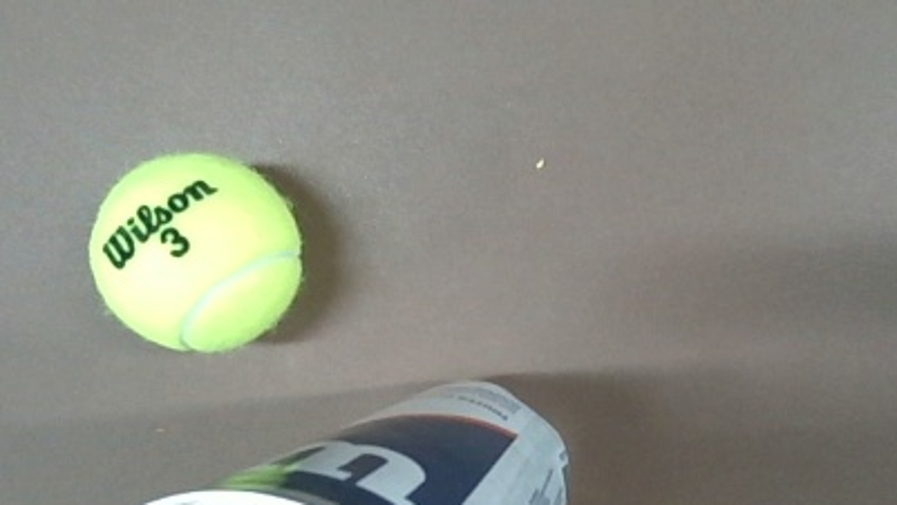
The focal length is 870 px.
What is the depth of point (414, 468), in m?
0.174
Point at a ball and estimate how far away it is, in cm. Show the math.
Location: (195, 246)
Endpoints: (90, 253), (300, 253)
Apparent size = 300 - 90 = 210 px
Actual size ≈ 6.6 cm
Depth = focal length * actual size / apparent size = 870 * 6.6 / 210 = 27.3 cm
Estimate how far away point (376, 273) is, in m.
0.334
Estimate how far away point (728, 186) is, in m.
0.324
